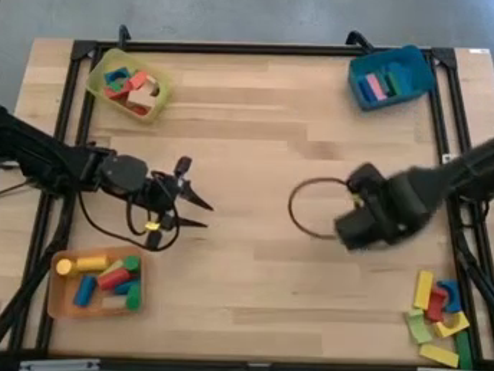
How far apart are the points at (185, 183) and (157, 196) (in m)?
0.09
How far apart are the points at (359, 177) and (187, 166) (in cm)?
32.1
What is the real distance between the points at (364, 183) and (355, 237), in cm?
12.9
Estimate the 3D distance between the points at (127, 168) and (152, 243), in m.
0.15
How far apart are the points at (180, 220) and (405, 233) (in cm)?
40.9
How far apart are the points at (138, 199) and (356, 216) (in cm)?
39.0
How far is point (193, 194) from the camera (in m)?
0.88
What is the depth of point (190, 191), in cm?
87.4
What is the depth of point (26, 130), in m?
0.75
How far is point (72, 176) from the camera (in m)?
0.80
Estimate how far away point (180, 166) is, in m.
0.88
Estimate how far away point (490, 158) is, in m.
0.64
